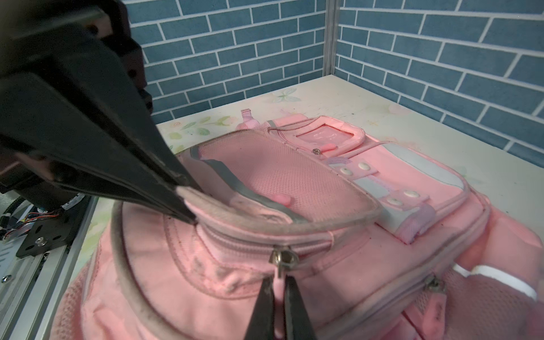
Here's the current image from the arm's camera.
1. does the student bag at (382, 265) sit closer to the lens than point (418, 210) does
Yes
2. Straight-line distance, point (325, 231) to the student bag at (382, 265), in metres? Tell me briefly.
Straight-line distance, point (325, 231) to the student bag at (382, 265): 0.065 metres.
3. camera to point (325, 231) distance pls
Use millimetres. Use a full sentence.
From the lens, point (325, 231) is about 101 millimetres away.
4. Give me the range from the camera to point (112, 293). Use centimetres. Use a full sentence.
Relative to the camera, point (112, 293) sits at a depth of 10.8 centimetres.
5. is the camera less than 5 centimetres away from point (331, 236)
No
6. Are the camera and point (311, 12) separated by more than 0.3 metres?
Yes
